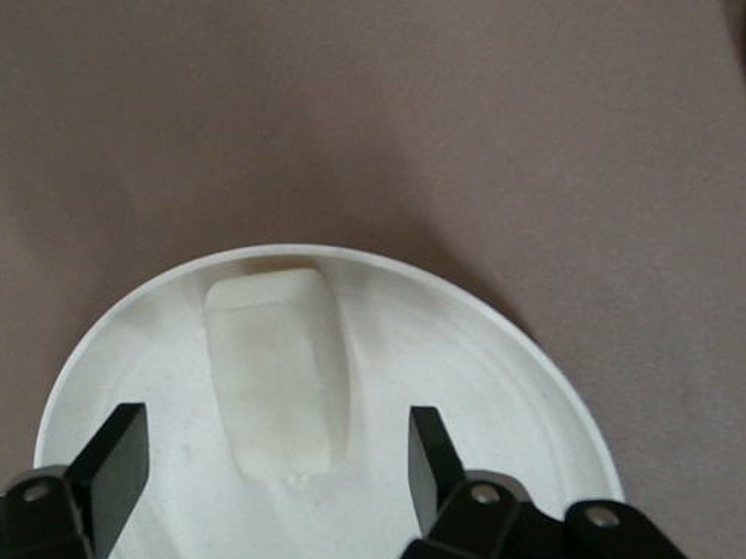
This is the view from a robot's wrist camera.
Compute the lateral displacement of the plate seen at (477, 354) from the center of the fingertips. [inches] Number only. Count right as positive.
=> 2.4
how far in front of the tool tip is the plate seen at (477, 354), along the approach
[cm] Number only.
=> 2.5
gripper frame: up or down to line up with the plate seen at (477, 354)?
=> up
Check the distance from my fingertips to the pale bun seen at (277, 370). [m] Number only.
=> 0.022
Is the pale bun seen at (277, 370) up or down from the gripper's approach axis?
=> up
